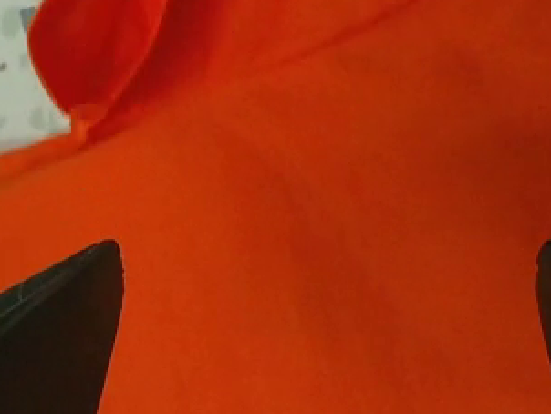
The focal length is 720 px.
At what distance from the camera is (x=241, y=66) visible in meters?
0.25

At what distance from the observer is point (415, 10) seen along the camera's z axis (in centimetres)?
22.2

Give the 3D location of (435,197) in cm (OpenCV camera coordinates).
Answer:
(5.2, -0.3, 23.1)

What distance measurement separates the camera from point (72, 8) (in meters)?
0.27

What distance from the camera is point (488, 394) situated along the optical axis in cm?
24.0

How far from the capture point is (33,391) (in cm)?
11.1

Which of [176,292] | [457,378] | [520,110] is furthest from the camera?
[176,292]

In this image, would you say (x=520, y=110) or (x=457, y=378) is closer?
(x=520, y=110)

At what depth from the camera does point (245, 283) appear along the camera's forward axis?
27.7 centimetres

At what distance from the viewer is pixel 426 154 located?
23.0cm

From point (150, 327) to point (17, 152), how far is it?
0.10 m

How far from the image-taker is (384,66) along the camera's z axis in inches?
9.01

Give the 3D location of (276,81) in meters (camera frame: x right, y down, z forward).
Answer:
(0.001, -0.044, 0.248)

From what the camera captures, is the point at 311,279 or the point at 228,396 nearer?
the point at 311,279

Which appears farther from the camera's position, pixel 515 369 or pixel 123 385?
pixel 123 385

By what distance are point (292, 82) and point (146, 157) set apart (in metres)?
0.07

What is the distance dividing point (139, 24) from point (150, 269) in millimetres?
97

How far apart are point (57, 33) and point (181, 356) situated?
0.450ft

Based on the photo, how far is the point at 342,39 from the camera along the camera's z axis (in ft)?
0.77

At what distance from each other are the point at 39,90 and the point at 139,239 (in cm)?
7.7

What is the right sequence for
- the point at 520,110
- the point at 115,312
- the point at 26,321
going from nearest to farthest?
the point at 26,321, the point at 115,312, the point at 520,110

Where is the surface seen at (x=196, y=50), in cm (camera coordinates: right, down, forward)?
(-2.8, -5.7, 26.1)

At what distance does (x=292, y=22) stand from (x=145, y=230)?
0.11 m
